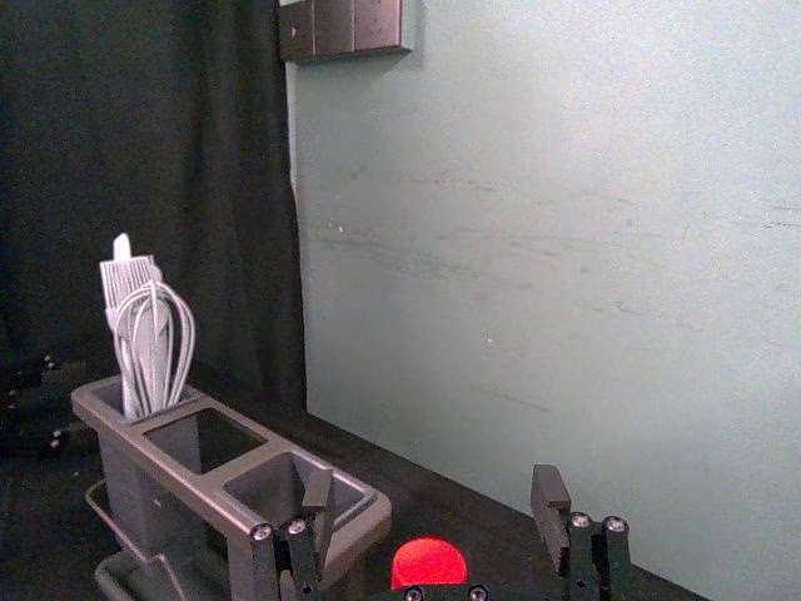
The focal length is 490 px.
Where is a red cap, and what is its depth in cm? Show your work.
Pixel: (423, 560)
Edges: (392, 565), (463, 559)
Apparent size = √((463 - 392)² + (565 - 559)²) = 71 px
True size ≈ 2.8 cm
Depth = focal length · true size / apparent size = 490 · 2.8 / 71 = 19.3 cm
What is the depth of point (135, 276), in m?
0.320
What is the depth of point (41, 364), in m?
0.444
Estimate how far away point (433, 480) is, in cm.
50.7
